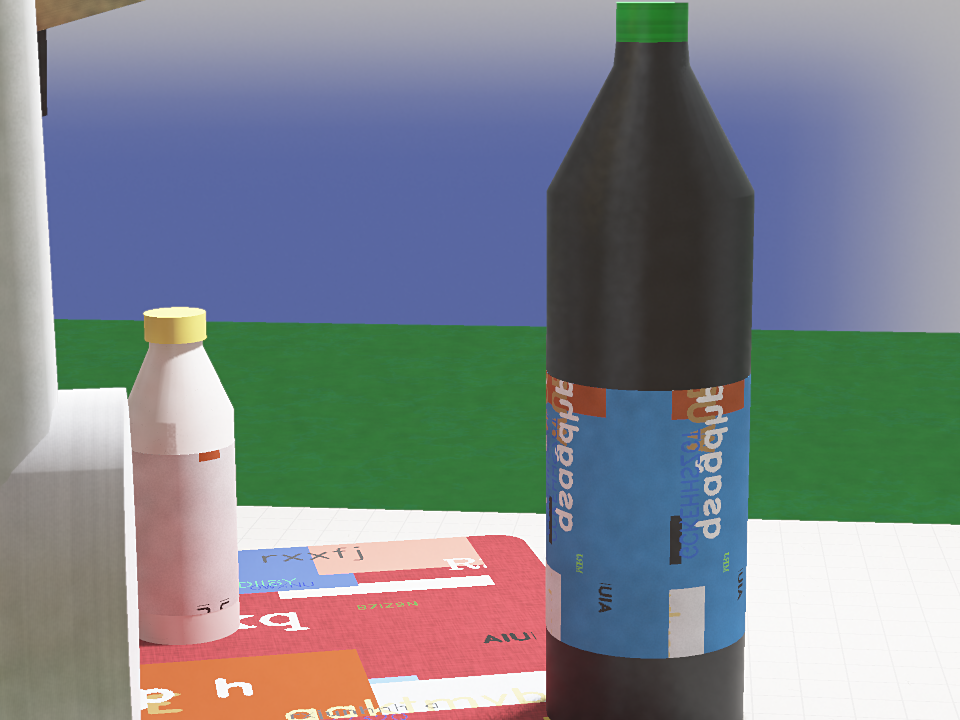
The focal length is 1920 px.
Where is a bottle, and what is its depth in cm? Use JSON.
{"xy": [183, 486], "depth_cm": 93.2}
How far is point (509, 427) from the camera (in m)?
4.141
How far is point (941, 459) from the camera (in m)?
3.841
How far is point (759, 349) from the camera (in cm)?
501.4
